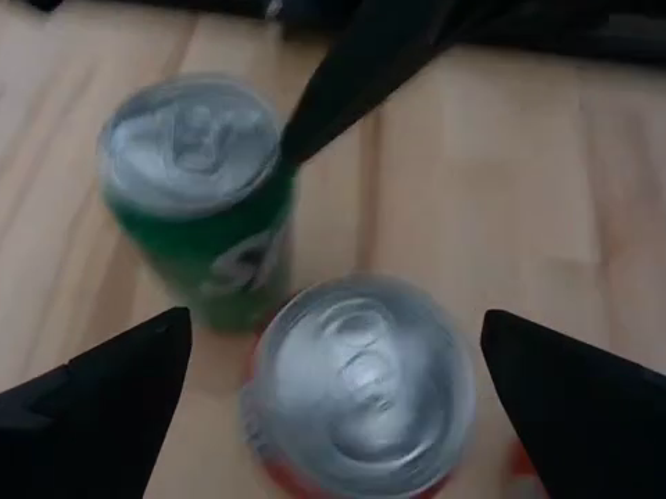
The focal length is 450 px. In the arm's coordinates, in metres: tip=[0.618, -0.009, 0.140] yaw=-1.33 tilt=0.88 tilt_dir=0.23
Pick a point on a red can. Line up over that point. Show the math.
Red can: at (357, 381)
Where the gripper would land: (341, 340)
Offset right in the image ≈ 0.004 m
Offset up in the image ≈ -0.010 m
Image right, in the arm's axes = (cos(yaw), sin(yaw)) = (cos(-1.33), sin(-1.33)) = (0.238, -0.971)
Image up, in the arm's axes = (-sin(yaw), cos(yaw)) = (0.971, 0.238)
Move = offset right × image right + offset up × image up = 0.004 × (0.238, -0.971) + (-0.010) × (0.971, 0.238) = (-0.009, -0.006) m
New position = tip + move = (0.618, -0.009) + (-0.009, -0.006) = (0.609, -0.015) m
Length of the move = √((-0.009)² + (-0.006)²) = 0.011 m
Lined up before moving (within 0.02 m)? 0.011 < 0.02, so yes
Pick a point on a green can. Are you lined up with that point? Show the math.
Green can: at (199, 201)
Where the gripper would land: (341, 340)
Offset right in the image ≈ -0.040 m
Offset up in the image ≈ 0.041 m
Image right, in the arm's axes = (cos(yaw), sin(yaw)) = (cos(-1.33), sin(-1.33)) = (0.238, -0.971)
Image up, in the arm's axes = (-sin(yaw), cos(yaw)) = (0.971, 0.238)
Move = offset right × image right + offset up × image up = -0.040 × (0.238, -0.971) + 0.041 × (0.971, 0.238) = (0.030, 0.049) m
New position = tip + move = (0.618, -0.009) + (0.030, 0.049) = (0.648, 0.040) m
Length of the move = √(0.030² + 0.049²) = 0.057 m
Lined up (within 0.02 m)? 0.057 ≥ 0.02, so no
